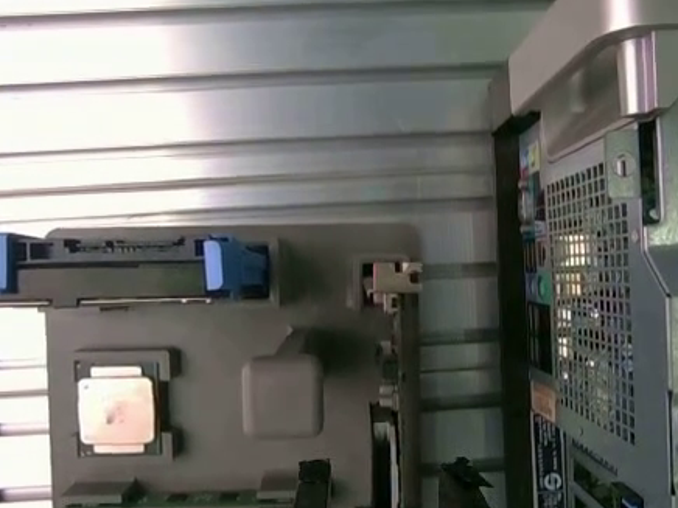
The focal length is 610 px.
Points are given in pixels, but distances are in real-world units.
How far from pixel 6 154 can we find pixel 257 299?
0.597ft

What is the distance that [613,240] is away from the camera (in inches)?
9.33

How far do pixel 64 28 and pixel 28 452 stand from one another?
0.835 feet

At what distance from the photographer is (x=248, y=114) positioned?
0.37m

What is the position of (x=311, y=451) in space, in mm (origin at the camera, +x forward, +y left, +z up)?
(359, 16, -118)

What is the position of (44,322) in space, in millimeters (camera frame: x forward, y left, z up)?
(367, 175, -41)

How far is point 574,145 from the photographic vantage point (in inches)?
10.73

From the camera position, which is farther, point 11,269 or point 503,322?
point 503,322

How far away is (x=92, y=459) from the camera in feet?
1.16

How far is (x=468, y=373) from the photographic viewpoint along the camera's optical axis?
0.36 metres

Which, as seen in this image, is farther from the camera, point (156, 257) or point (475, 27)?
point (475, 27)

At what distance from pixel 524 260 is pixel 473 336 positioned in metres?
0.06

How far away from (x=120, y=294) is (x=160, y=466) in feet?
0.61

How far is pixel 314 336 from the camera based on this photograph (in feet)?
1.19

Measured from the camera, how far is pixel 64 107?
0.37 meters

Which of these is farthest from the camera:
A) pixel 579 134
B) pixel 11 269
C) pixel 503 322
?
pixel 503 322

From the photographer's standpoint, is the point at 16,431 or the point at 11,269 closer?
the point at 11,269

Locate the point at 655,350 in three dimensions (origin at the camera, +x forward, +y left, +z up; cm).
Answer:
(20.5, -10.9, -3.3)

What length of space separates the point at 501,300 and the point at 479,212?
5.6 cm

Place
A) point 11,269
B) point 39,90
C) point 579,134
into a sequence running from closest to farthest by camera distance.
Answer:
point 11,269, point 579,134, point 39,90

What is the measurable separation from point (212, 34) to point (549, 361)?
269 mm

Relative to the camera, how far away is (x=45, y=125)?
372mm

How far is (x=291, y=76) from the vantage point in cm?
37.1
